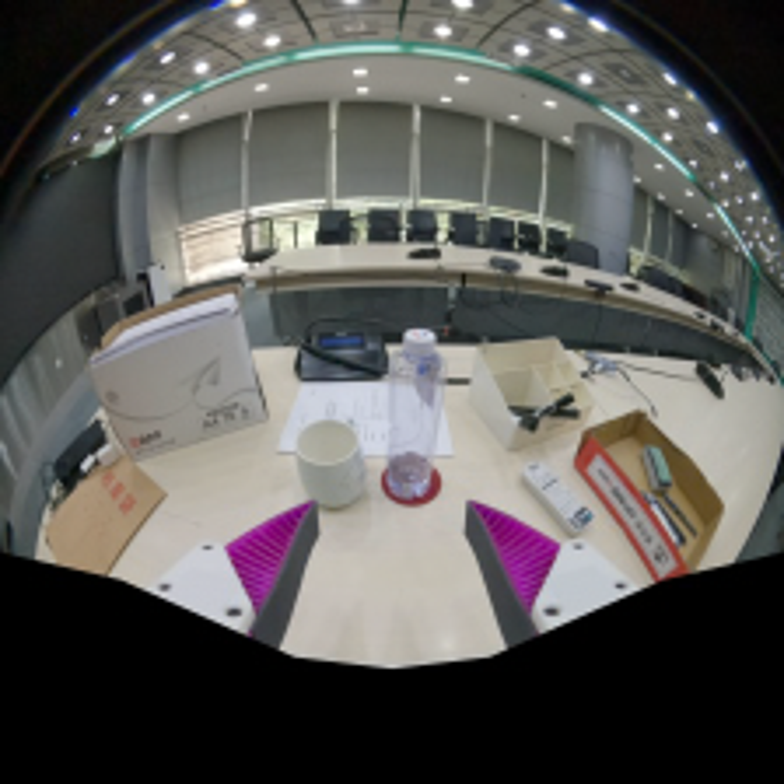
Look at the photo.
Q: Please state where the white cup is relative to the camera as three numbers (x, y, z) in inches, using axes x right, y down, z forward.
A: -2.5, 3.8, 13.9
